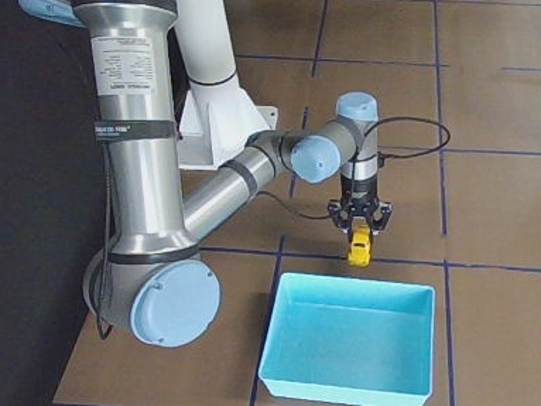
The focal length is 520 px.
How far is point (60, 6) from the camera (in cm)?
63.8
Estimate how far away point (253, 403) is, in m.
1.04
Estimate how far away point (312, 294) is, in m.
1.16
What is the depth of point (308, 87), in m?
1.63
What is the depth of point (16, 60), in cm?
96.9
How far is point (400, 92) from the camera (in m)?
1.62
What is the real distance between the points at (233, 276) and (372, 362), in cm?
38.7
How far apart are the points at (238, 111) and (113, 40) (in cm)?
80.9
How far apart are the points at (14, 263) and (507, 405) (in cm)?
102.1
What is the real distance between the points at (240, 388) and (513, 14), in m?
1.64
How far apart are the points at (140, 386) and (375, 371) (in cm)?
47.9
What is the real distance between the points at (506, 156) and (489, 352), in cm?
61.9
